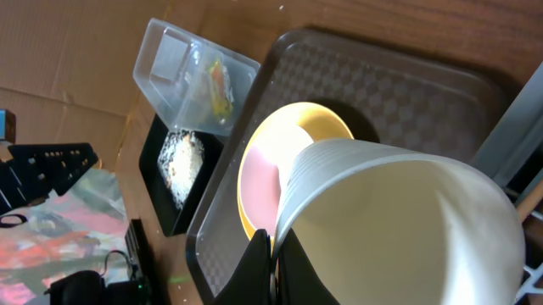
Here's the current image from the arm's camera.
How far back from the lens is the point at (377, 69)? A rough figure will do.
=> 27cm
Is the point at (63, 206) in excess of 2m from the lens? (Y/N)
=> N
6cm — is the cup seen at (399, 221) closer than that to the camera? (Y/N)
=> N
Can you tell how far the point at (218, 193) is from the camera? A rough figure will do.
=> 44cm
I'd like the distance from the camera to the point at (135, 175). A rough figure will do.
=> 79cm
